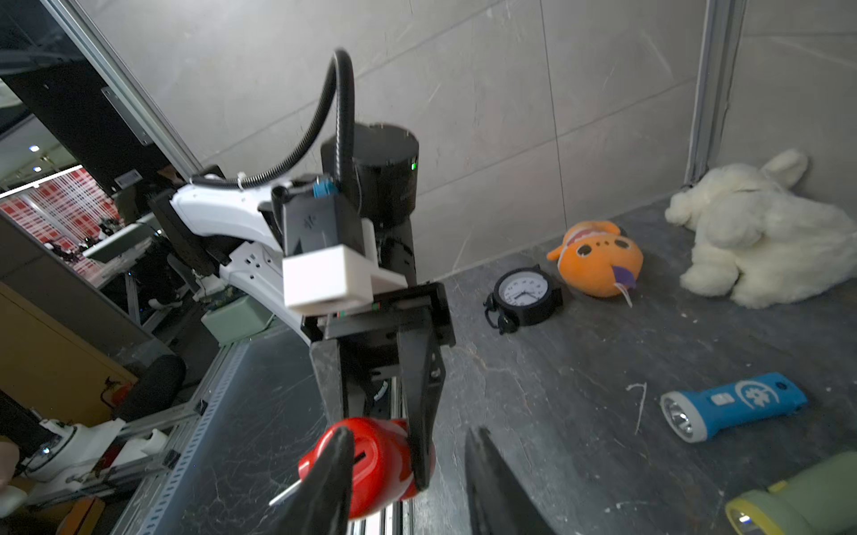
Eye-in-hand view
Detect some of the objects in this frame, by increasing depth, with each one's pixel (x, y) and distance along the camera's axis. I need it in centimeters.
- blue flashlight: [695, 417]; 31.4 cm
- orange plush toy: [593, 257]; 46.5 cm
- black alarm clock: [524, 296]; 53.8 cm

